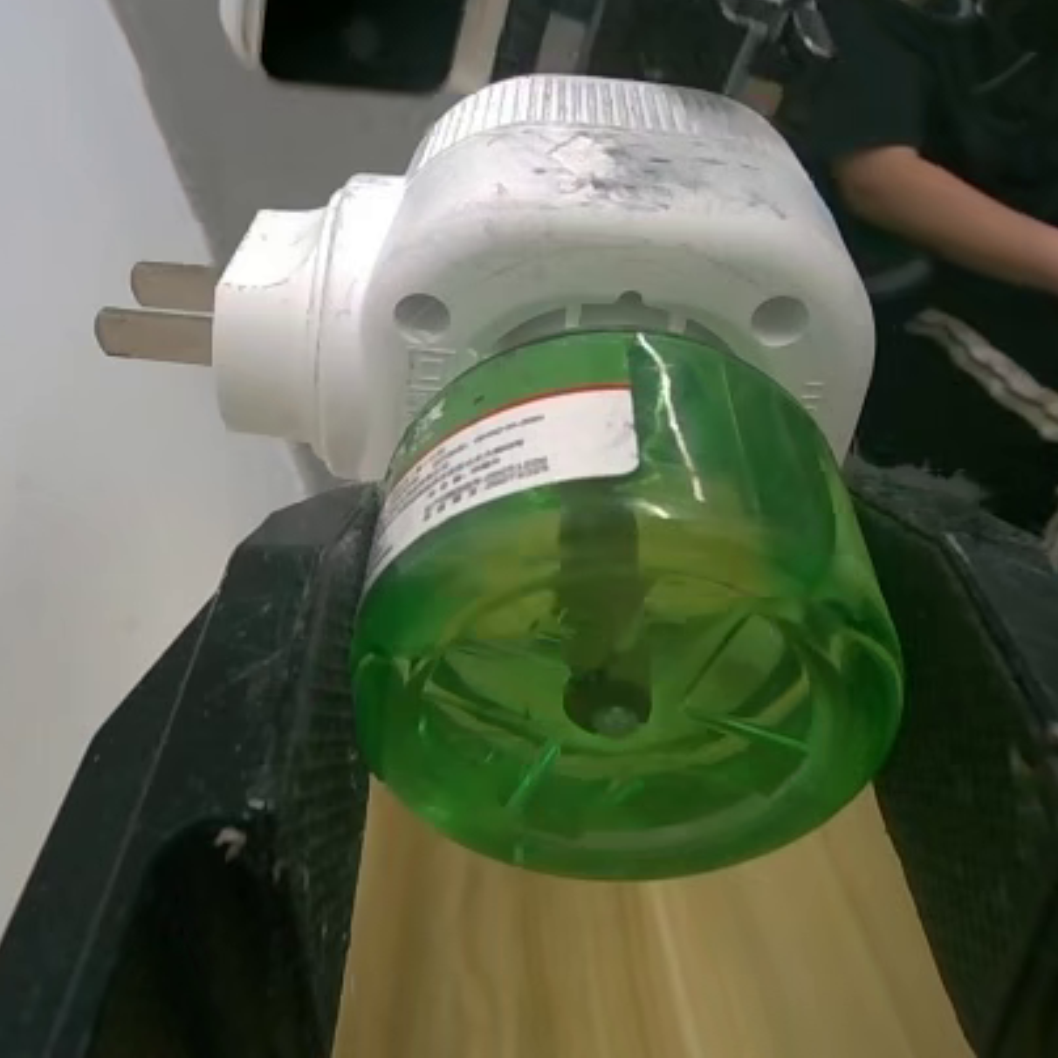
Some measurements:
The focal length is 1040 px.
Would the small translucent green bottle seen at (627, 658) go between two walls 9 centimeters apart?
yes

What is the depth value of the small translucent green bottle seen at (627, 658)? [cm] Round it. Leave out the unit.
8

